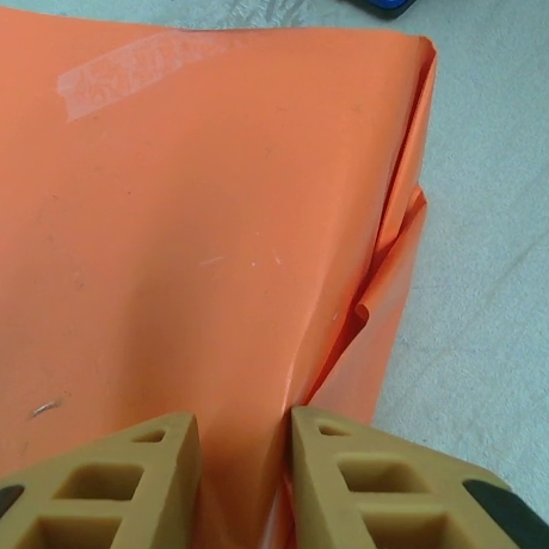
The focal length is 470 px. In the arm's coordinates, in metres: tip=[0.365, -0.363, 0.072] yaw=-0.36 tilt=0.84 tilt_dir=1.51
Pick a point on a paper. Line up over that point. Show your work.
Paper: at (158, 215)
Going straight down, the gripper lands at: (240, 429)
Error right in the image ≈ -0.017 m
Error up in the image ≈ 0.044 m
Image right, in the arm's axes = (cos(yaw), sin(yaw)) = (cos(-0.36), sin(-0.36)) = (0.936, -0.352)
Image up, in the arm's axes = (-sin(yaw), cos(yaw)) = (0.352, 0.936)
Move = error right × image right + error up × image up = -0.017 × (0.936, -0.352) + 0.044 × (0.352, 0.936) = (0.000, 0.047) m
New position = tip + move = (0.365, -0.363) + (0.000, 0.047) = (0.365, -0.316) m
Length of the move = √(0.000² + 0.047²) = 0.047 m
Lined up before moving (within 0.02 m)? 0.047 ≥ 0.02, so no
